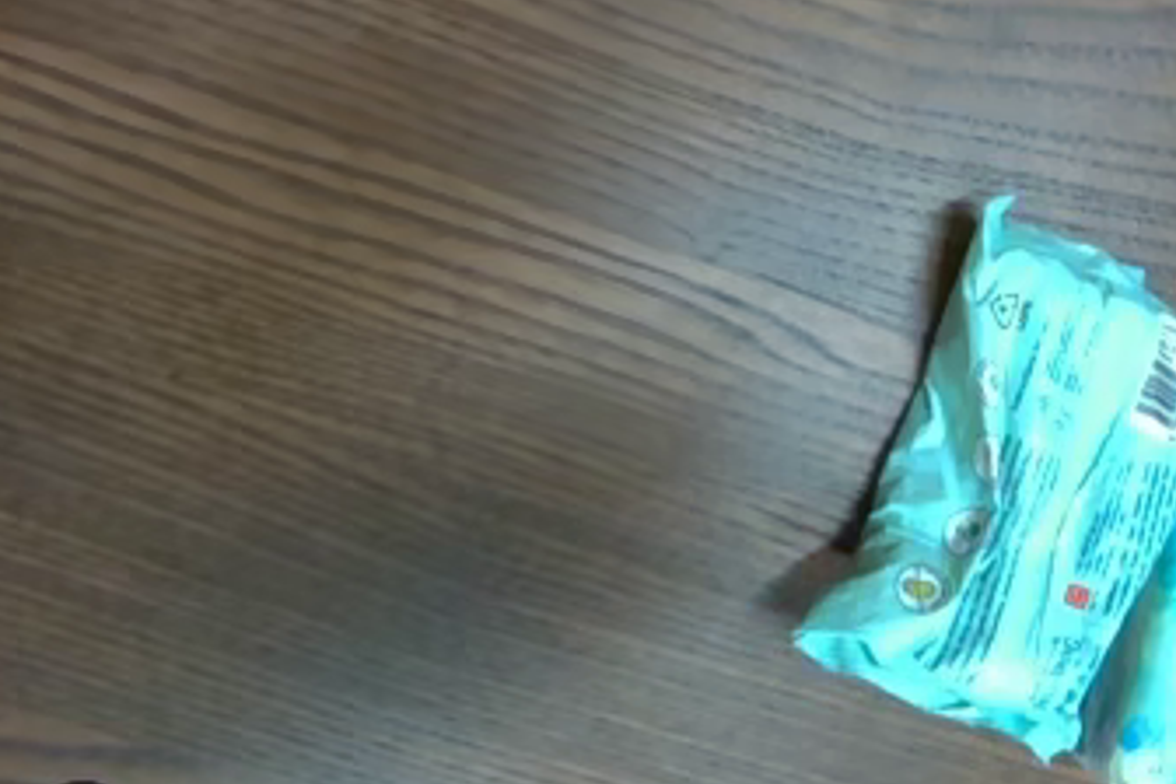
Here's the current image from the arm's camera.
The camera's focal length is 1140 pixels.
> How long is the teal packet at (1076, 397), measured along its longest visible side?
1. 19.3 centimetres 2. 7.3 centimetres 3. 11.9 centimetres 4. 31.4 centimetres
3. 11.9 centimetres
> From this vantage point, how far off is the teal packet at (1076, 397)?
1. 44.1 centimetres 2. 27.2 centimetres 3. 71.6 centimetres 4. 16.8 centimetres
2. 27.2 centimetres
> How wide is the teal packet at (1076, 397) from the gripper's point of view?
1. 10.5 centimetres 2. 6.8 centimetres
2. 6.8 centimetres
